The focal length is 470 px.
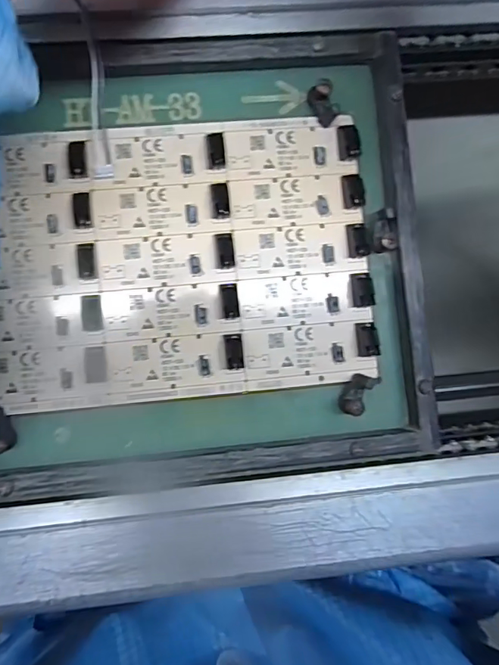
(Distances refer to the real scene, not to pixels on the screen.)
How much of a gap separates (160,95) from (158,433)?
0.164 metres

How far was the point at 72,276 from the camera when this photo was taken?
21.2 cm

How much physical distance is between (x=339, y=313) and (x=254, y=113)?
0.107m

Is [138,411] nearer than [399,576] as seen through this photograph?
Yes

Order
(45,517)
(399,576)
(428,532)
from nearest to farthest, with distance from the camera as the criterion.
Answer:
(45,517) < (428,532) < (399,576)

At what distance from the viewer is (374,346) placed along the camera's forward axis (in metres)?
0.237

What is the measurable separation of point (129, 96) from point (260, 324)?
12.8cm

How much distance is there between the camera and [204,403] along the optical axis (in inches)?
9.04

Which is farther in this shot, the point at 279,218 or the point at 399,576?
the point at 399,576

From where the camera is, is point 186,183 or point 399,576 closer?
point 186,183

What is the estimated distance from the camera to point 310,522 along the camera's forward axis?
231 millimetres

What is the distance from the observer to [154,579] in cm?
21.4

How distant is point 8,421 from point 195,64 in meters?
0.190

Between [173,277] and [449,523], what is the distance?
174 mm

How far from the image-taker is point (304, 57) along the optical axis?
0.740ft

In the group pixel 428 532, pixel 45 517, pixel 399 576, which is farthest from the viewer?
pixel 399 576

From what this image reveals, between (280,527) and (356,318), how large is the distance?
106 millimetres

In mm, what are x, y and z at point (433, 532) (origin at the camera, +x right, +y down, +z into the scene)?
(84, 93, 239)

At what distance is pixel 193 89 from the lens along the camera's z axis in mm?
224

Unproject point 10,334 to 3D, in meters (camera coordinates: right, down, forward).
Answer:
(-0.112, 0.001, 0.209)

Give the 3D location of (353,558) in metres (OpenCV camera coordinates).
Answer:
(0.046, 0.104, 0.232)

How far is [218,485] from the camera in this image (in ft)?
0.744

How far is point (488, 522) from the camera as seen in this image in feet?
0.801
